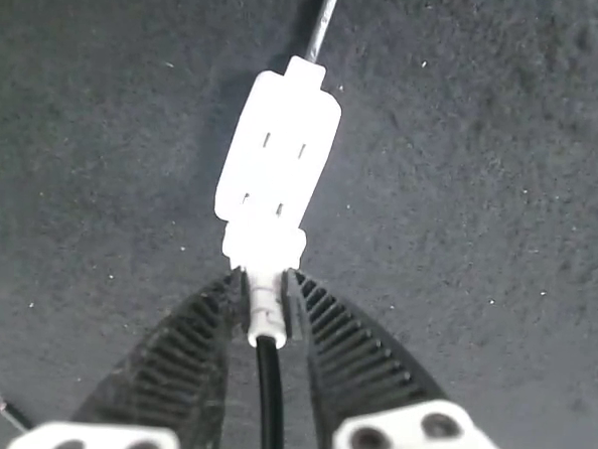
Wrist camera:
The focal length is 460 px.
Is point <417, 155> more remote from the camera than the white outlet socket at <280, 156>?
A) Yes B) No
Answer: A) Yes
Is point <72, 227> more remote from the camera than point <297, 443>?
A) Yes B) No
Answer: B) No
Is point <234, 389> more remote from the camera than point <511, 88>?
A) No B) Yes
Answer: B) Yes
Is point <179, 344> more remote from the camera than point <258, 16>?
A) Yes B) No
Answer: B) No
